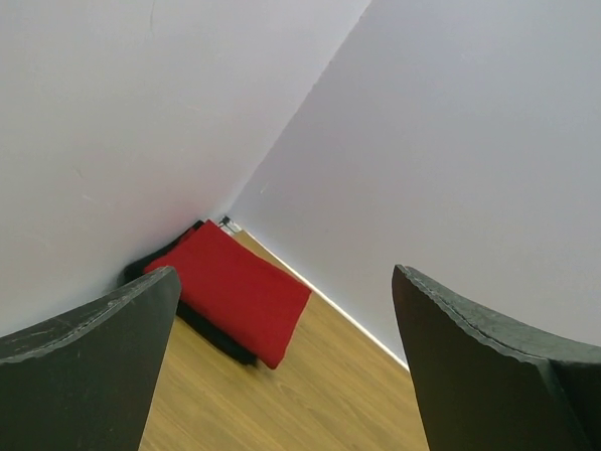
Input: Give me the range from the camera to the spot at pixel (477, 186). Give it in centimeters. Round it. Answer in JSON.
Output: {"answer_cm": 75}
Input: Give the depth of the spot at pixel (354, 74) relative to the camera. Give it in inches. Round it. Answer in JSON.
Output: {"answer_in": 29}
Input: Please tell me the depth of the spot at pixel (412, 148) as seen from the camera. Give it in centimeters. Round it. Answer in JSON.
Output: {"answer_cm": 76}
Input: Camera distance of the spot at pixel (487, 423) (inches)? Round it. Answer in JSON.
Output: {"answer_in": 3}
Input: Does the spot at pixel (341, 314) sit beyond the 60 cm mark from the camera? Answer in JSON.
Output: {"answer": true}
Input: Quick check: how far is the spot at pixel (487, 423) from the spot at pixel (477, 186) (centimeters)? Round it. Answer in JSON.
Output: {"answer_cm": 74}
